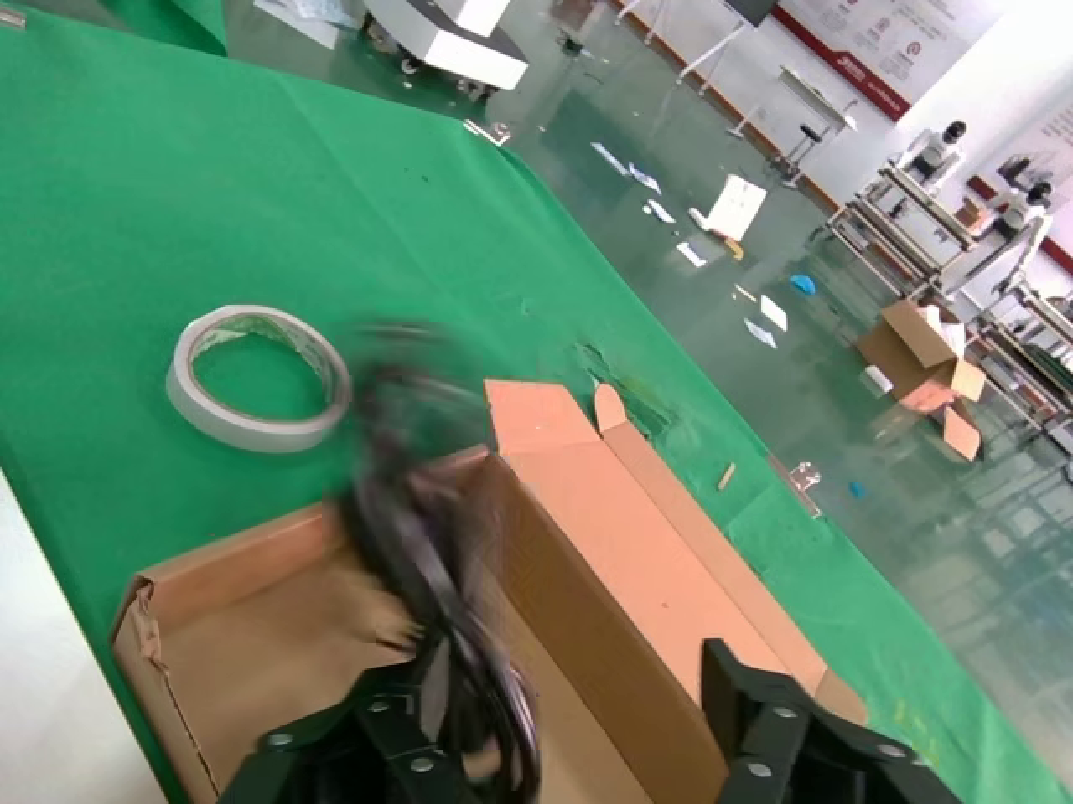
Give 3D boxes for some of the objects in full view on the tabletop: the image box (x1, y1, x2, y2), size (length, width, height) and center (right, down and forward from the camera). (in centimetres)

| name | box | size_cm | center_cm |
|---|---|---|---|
| white tape roll | [166, 305, 350, 452] | [9.1, 8.5, 1.9] | [-14.1, -1.3, 34.4] |

